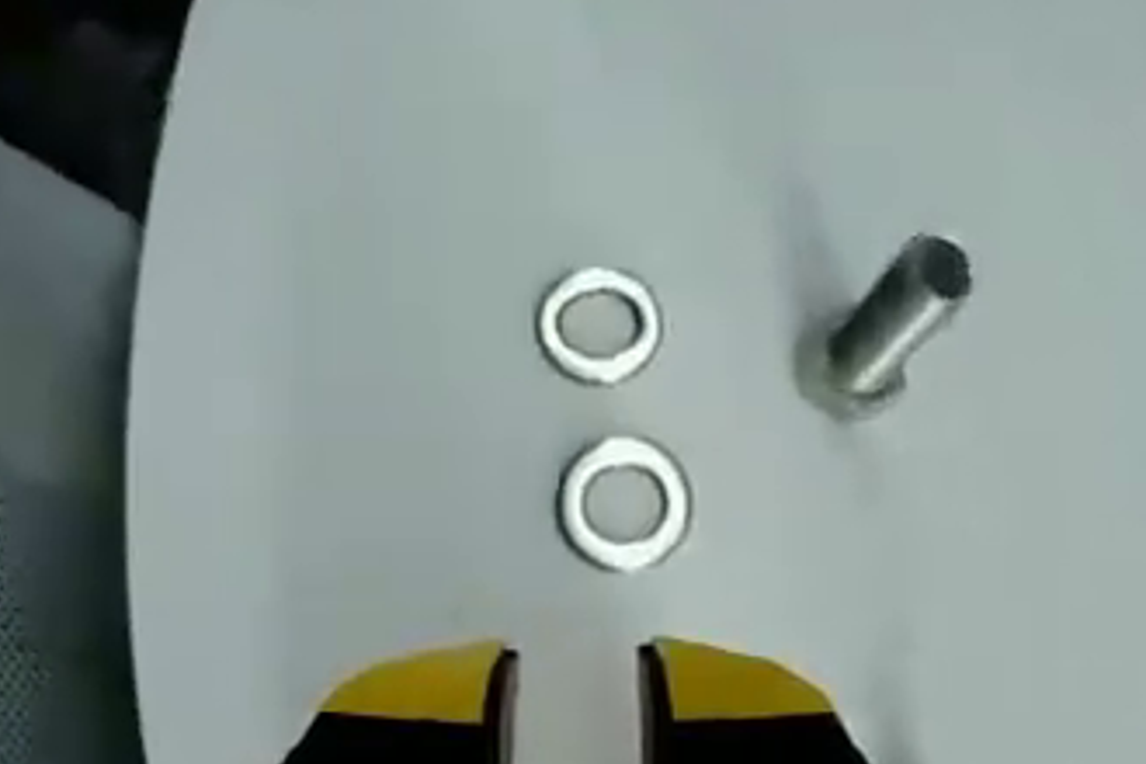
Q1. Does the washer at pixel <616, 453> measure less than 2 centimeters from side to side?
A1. No

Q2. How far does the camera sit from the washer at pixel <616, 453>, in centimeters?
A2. 19.6

